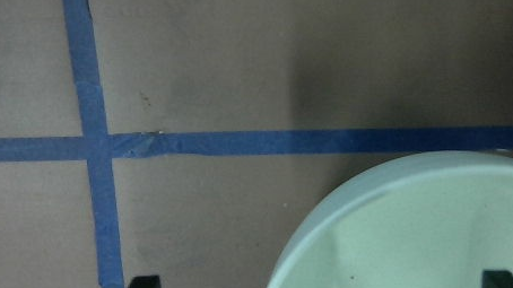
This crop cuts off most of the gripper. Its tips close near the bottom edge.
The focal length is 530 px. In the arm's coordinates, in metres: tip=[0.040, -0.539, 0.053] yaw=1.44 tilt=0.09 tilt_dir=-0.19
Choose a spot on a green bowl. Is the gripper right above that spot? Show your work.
Green bowl: at (446, 264)
Where the gripper would land: (308, 209)
Error right in the picture ≈ 0.056 m
Error up in the picture ≈ -0.025 m
Picture right, in the arm's axes = (cos(yaw), sin(yaw)) = (cos(1.44), sin(1.44)) = (0.130, 0.991)
Picture up, in the arm's axes = (-sin(yaw), cos(yaw)) = (-0.991, 0.130)
Move = error right × picture right + error up × picture up = 0.056 × (0.130, 0.991) + (-0.025) × (-0.991, 0.130) = (0.032, 0.052) m
Target = tip + move = (0.040, -0.539) + (0.032, 0.052) = (0.072, -0.487) m
Length of the move = √(0.032² + 0.052²) = 0.061 m
Lined up (within 0.02 m)? 0.061 ≥ 0.02, so no
